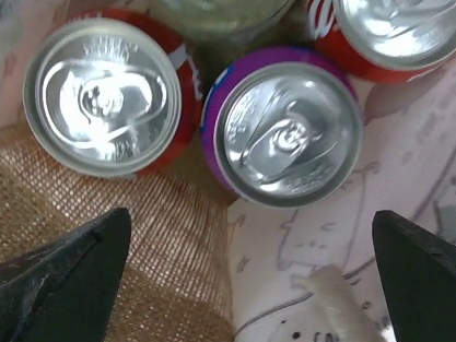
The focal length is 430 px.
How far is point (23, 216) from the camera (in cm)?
13.2
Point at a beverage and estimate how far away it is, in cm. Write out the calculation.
Location: (113, 91)
Edges: (25, 107), (197, 79)
Size in pixels = √((197 - 25)² + (107 - 79)²) = 174 px
Physical size ≈ 5.8 cm
Distance = focal length · physical size / size in pixels = 430 · 5.8 / 174 = 14.3 cm
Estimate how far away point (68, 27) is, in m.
0.141
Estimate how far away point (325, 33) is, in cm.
15.7
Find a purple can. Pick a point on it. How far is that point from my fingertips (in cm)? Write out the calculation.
Where the fingertips would meet: pixel (251, 210), depth ≈ 14.9 cm
Purple can: pixel (282, 116), depth ≈ 15.6 cm
Ahead = object depth - fingertip depth = 15.6 - 14.9 = 0.7 cm
Right of the fingertips ≈ 1.1 cm
Down from the fingertips ≈ -3.3 cm
Total distance = √(ahead² + right² + down²) = √(0.7² + 1.1² + (-3.3)²) = 3.5 cm
